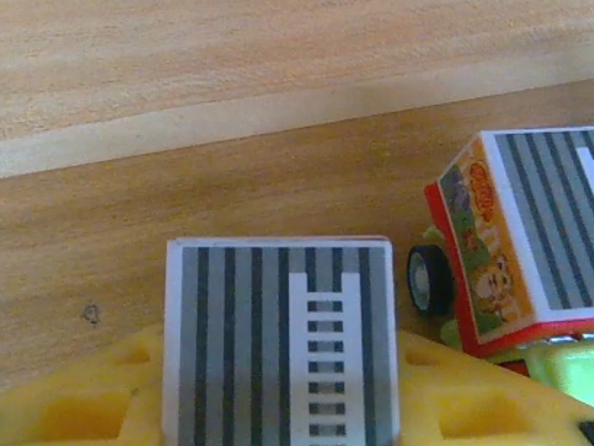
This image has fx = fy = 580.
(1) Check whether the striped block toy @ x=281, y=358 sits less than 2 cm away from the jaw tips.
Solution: no
